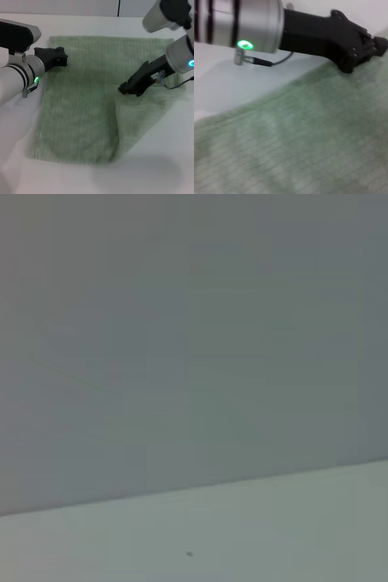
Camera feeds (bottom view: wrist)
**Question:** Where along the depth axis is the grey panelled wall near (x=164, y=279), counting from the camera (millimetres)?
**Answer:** about 293 mm

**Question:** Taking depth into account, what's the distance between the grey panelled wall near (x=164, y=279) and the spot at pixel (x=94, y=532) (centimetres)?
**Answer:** about 10.6 cm

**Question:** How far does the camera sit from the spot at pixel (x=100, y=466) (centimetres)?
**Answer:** about 32.9 cm

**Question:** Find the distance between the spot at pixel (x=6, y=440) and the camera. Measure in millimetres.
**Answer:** about 310 mm

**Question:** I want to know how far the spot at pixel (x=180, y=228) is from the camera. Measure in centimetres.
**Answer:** about 28.5 cm

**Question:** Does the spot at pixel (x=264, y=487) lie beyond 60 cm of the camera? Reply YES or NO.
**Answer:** NO

